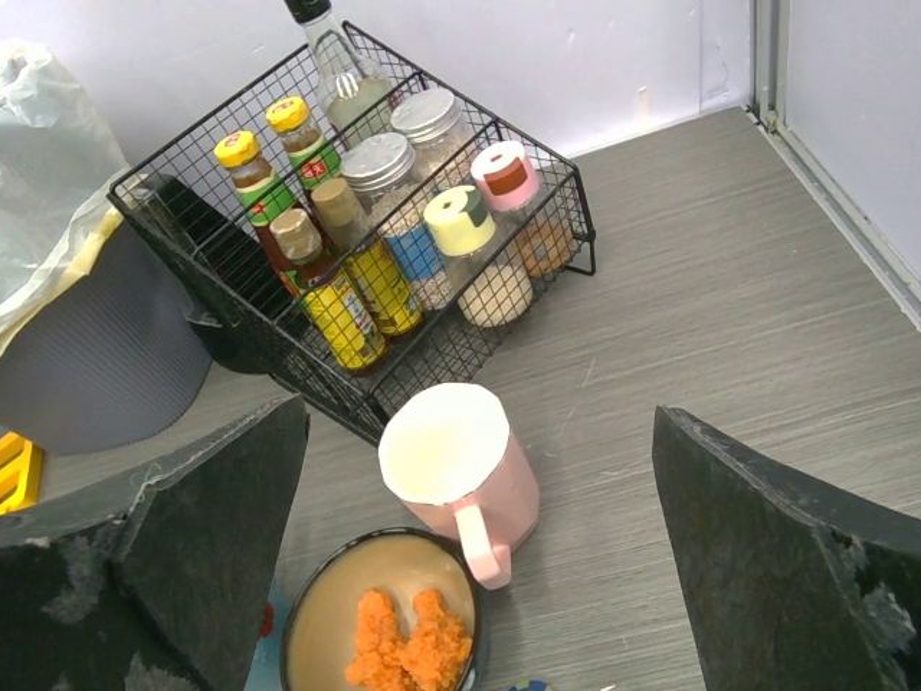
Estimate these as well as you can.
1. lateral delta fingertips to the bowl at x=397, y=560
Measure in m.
Left by 0.056 meters.
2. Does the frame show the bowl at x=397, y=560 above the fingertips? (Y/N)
N.
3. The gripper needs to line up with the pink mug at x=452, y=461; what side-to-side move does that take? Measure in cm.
Left by 1.8 centimeters.
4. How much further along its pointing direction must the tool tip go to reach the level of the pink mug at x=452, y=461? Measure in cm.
Approx. 9.5 centimeters.
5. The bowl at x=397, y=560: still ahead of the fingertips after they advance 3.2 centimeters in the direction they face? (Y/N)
Y.
